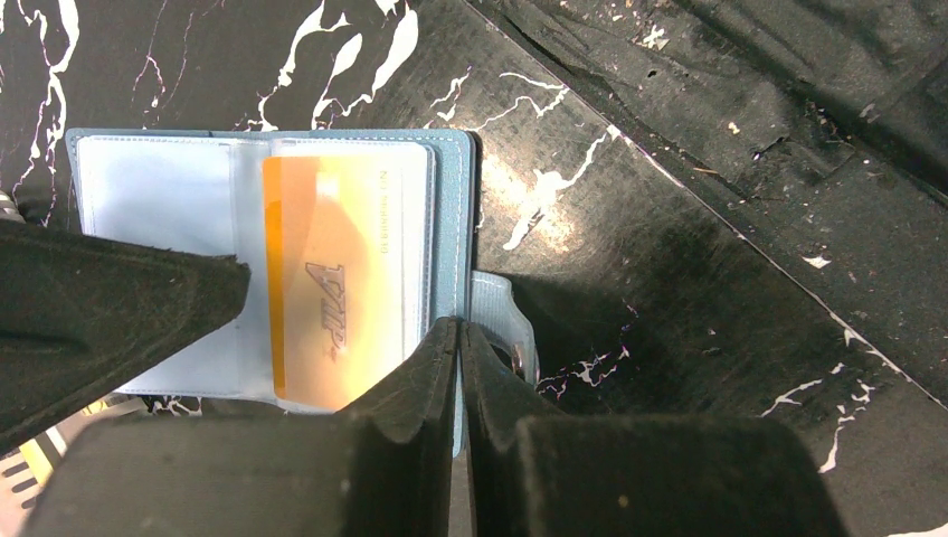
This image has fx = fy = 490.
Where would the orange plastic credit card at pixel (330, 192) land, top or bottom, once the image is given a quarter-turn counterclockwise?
Bottom
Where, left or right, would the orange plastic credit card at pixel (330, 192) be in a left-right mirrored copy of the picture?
Right
